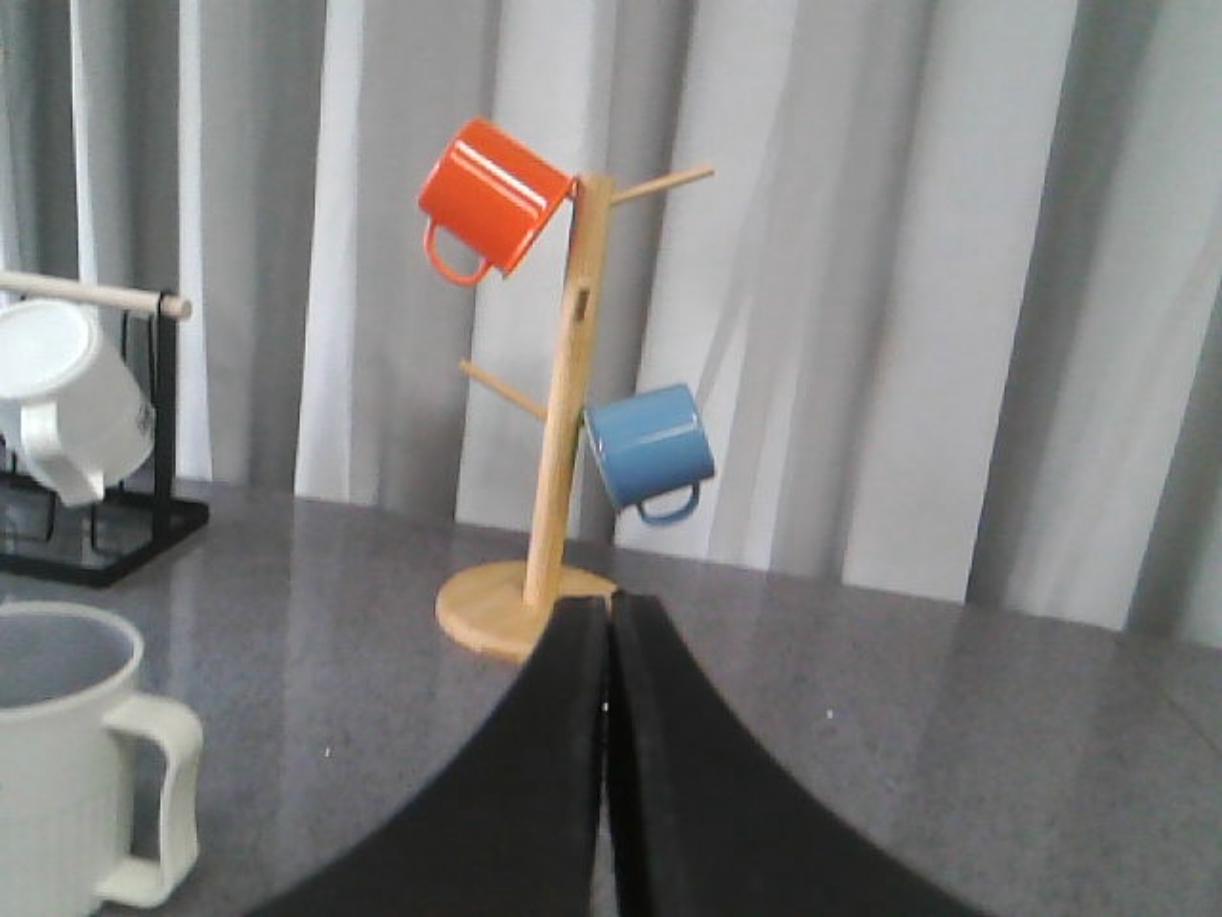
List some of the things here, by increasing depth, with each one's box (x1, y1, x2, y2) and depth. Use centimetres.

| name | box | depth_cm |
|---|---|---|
| white mug | [0, 602, 202, 917] | 30.9 |
| orange mug | [418, 118, 575, 285] | 52.4 |
| white mug | [0, 300, 153, 506] | 54.0 |
| blue mug | [584, 384, 714, 525] | 57.1 |
| wooden mug tree | [435, 166, 712, 661] | 61.0 |
| black mug rack | [0, 294, 208, 586] | 68.2 |
| white curtain | [0, 0, 1222, 646] | 69.0 |

